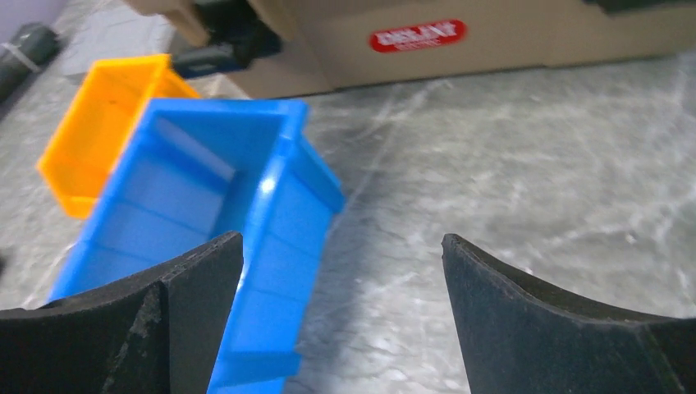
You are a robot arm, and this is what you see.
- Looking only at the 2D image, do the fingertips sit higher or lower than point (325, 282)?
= higher
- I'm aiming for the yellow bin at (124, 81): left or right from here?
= left
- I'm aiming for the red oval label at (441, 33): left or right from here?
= right
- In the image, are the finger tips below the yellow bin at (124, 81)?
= yes
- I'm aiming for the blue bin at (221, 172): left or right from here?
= left
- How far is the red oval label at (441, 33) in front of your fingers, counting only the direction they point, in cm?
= 20.0
